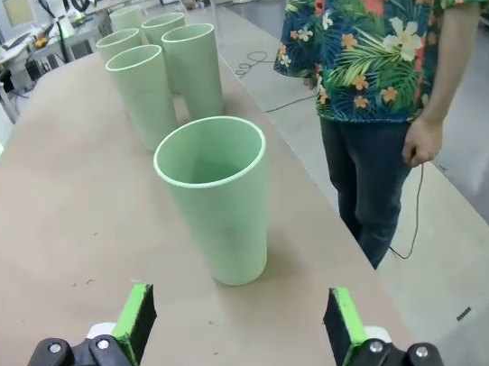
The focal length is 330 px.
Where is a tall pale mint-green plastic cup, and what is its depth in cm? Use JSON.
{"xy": [211, 161], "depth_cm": 32.1}
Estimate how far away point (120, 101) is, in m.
0.761
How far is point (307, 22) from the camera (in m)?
0.590
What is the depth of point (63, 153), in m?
0.670
